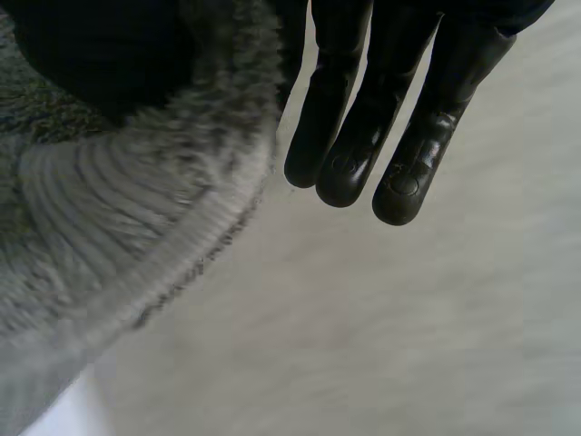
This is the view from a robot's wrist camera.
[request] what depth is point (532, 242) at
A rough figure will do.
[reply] 53cm, roughly.
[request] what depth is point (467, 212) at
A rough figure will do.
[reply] 54cm, roughly.
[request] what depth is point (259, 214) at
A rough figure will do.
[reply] 56cm, roughly.
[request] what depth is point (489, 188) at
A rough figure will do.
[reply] 54cm, roughly.
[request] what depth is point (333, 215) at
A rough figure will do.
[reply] 56cm, roughly.
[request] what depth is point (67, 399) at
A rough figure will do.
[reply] 49cm, roughly.
